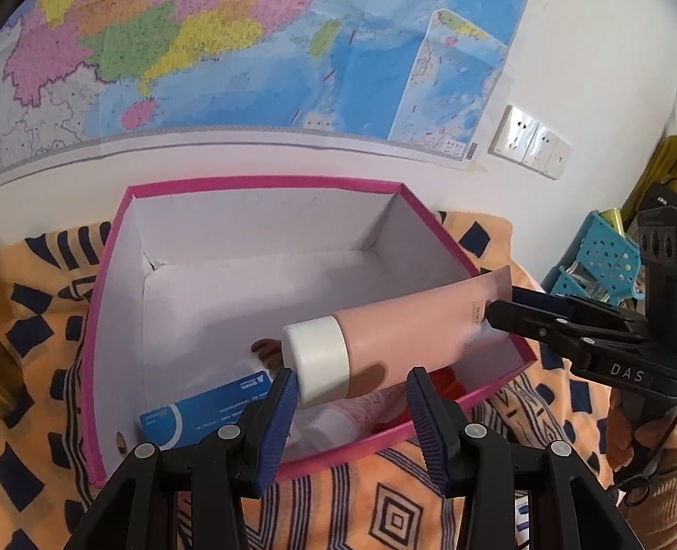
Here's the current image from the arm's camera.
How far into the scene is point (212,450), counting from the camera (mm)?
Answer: 64
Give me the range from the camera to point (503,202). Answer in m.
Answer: 0.468
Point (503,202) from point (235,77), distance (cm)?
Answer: 46.7
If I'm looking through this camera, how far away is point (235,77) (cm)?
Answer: 21.8
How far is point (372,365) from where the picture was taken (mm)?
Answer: 132
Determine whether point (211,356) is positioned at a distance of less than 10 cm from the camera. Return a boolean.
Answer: false
